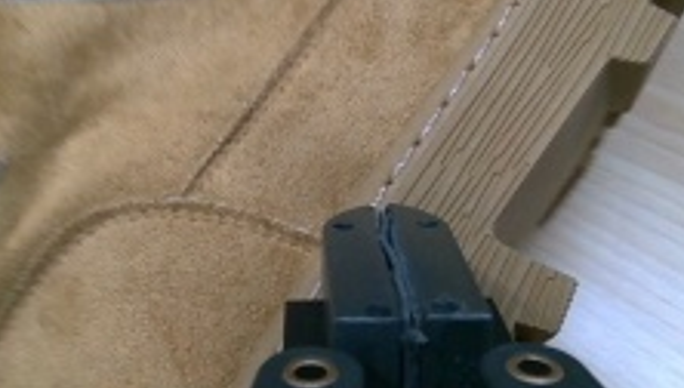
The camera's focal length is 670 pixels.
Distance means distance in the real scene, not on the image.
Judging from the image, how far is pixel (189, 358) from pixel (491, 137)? 7.0 cm.
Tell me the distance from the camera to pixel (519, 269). 10.1 cm.
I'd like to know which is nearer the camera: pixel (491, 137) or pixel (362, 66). Pixel (491, 137).
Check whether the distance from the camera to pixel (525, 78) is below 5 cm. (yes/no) No.
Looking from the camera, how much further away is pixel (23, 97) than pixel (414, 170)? 3.4 cm.
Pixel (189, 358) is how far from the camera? 12.8 cm.
